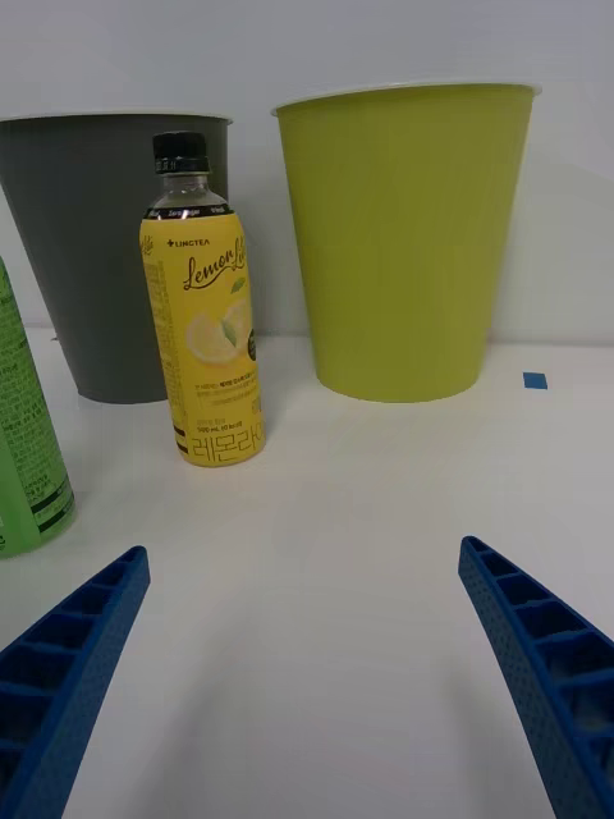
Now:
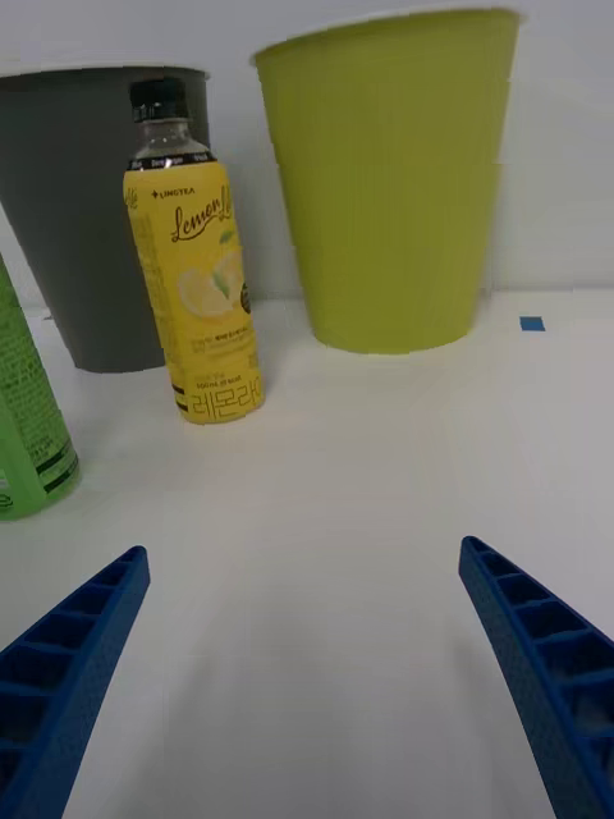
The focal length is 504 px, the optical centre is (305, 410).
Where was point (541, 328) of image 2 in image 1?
[544, 385]
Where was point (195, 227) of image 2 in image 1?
[207, 276]
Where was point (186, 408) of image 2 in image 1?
[186, 450]
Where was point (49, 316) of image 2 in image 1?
[55, 337]
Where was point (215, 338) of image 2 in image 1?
[220, 384]
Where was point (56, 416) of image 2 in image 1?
[56, 455]
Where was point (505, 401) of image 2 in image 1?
[506, 462]
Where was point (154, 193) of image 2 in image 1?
[169, 242]
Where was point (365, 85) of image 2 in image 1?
[381, 146]
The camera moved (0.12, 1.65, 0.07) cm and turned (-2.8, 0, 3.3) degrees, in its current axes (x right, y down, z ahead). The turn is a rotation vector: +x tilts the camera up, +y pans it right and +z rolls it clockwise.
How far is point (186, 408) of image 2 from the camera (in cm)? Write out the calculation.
In image 1: (186, 450)
Lens distortion: small
With the camera's turn undone = (186, 450) rotated by (2.8, 0, -3.3) degrees = (188, 432)
Parallax in y = 432 − 408 = 24 px
Pixels from centre = 432 − 410 = 22 px
Depth = (focal length × move down − pixels from centre × move ahead) / parallax = (504 × 1.65 − 22 × 0.07) / 24 = (831.6 − 1.54) / 24 = 830.06 / 24 = 34.6 cm
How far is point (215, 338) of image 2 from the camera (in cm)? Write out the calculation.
In image 1: (220, 384)
Lens distortion: small
With the camera's turn undone = (220, 384) rotated by (2.8, 0, -3.3) degrees = (218, 364)
Parallax in y = 364 − 338 = 26 px
Pixels from centre = 364 − 410 = -46 px
Depth = (focal length × move down − pixels from centre × move ahead) / parallax = (504 × 1.65 − (-46) × 0.07) / 26 = (831.6 − (-3.22)) / 26 = 834.82 / 26 = 32.1 cm
